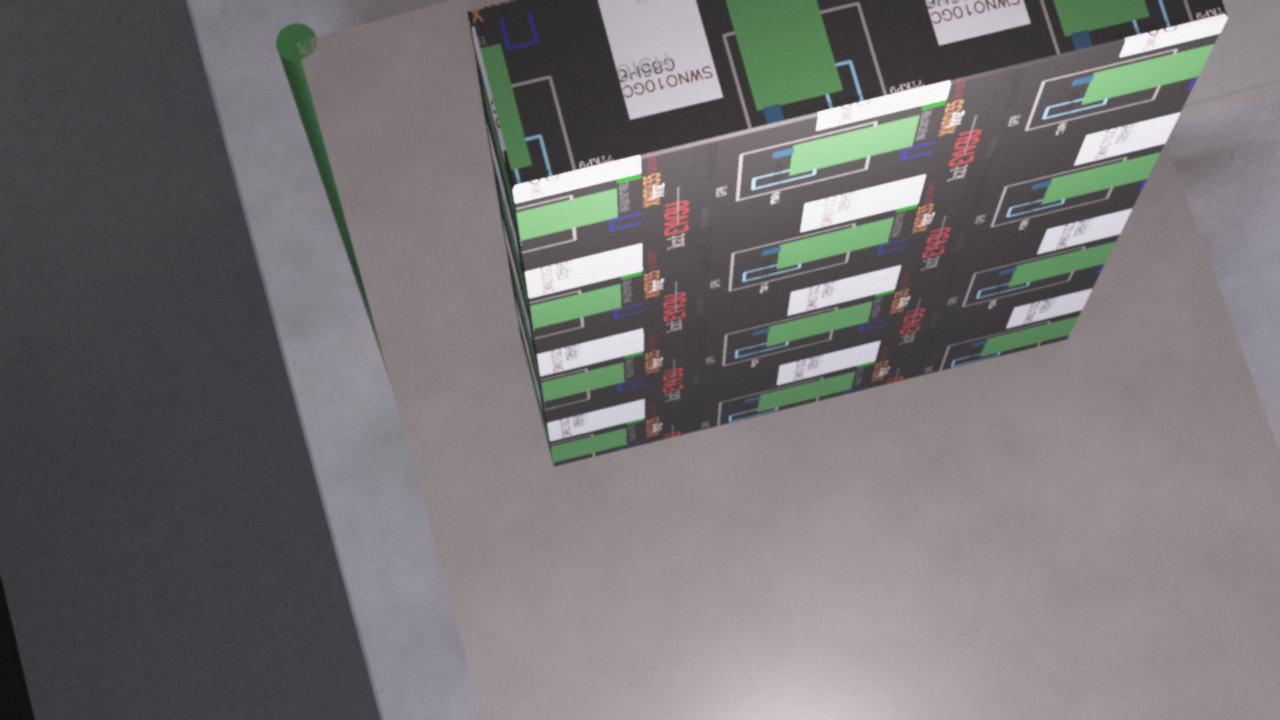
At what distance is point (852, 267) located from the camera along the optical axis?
0.888 m

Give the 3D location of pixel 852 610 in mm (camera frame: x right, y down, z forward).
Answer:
(78, 92, 1021)

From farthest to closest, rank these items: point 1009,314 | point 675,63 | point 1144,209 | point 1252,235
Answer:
point 1252,235, point 1144,209, point 1009,314, point 675,63

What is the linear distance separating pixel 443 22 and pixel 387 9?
62.5cm

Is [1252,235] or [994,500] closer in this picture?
[994,500]

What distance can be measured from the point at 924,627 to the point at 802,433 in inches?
3.35

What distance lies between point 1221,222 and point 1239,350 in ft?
1.636

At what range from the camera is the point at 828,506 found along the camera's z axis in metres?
1.032

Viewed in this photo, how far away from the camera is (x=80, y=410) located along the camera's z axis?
7.966 feet

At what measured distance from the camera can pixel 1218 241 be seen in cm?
156.8

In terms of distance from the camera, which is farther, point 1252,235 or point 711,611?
point 1252,235

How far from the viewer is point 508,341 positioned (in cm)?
105.0

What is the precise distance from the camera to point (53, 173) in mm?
2489

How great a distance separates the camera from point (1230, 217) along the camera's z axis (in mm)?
1527

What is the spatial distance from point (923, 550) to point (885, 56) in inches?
12.50

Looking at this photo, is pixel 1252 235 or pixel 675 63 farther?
pixel 1252 235

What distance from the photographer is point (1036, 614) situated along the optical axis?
40.16 inches

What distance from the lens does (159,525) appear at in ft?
7.872

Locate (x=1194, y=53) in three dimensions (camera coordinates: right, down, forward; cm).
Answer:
(15.4, -8.5, 77.5)

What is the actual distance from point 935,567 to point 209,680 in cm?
143.1

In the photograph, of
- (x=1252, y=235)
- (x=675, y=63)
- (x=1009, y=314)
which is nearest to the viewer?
(x=675, y=63)

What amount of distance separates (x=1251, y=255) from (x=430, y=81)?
69.5cm

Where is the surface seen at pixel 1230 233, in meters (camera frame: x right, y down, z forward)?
(0.330, -0.071, 1.559)
